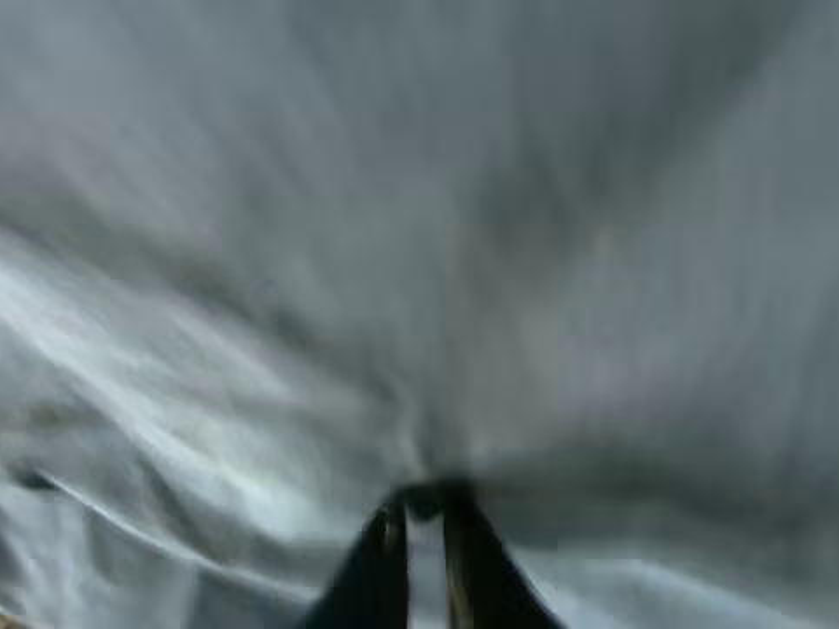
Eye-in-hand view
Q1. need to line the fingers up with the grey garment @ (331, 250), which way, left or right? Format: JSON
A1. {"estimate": "left"}

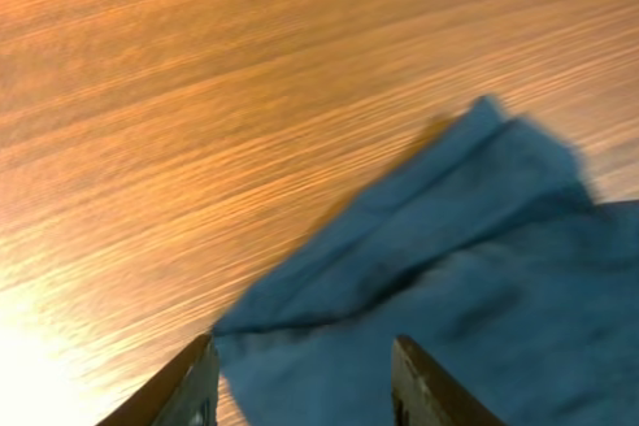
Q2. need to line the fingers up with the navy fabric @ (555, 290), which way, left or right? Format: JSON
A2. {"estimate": "right"}

